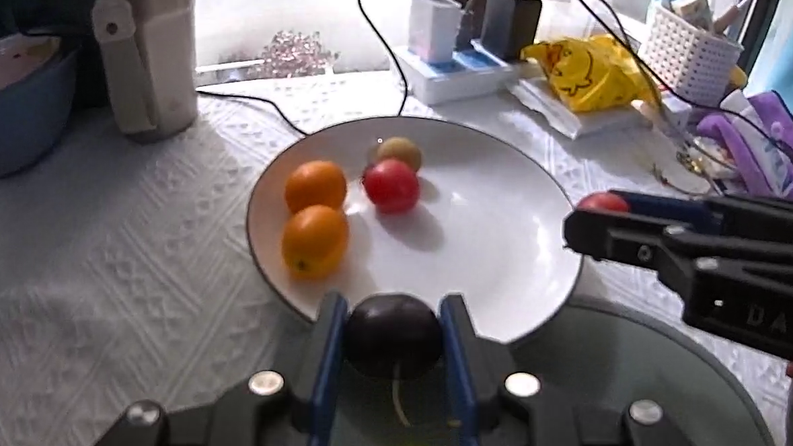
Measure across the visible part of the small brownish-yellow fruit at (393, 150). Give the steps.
True size ≈ 2.9 cm
Opposite edges: (376, 147), (422, 157)
Apparent size = √((422 − 376)² + (157 − 147)²) = 47 px
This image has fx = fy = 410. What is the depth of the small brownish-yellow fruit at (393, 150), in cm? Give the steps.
Distance = focal length × true size ÷ apparent size = 410 × 2.9 ÷ 47 = 25.3 cm
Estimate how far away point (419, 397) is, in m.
0.165
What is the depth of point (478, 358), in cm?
8.8
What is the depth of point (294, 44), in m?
1.525
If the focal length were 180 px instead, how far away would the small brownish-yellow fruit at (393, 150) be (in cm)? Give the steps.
Distance = focal length × true size ÷ apparent size = 180 × 2.9 ÷ 47 = 11.1 cm
